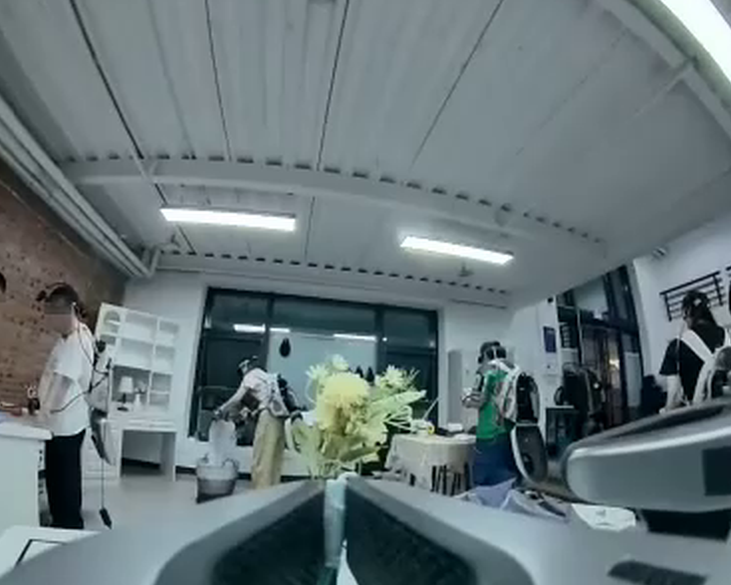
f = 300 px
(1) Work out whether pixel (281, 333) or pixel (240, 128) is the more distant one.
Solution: pixel (281, 333)
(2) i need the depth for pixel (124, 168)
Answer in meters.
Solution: about 2.04 metres
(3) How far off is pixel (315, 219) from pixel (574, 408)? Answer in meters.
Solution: about 4.99 metres
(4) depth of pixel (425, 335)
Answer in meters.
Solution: about 4.65 metres
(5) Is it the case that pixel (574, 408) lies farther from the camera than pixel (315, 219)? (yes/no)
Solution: yes
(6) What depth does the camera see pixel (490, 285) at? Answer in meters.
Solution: about 4.67 metres
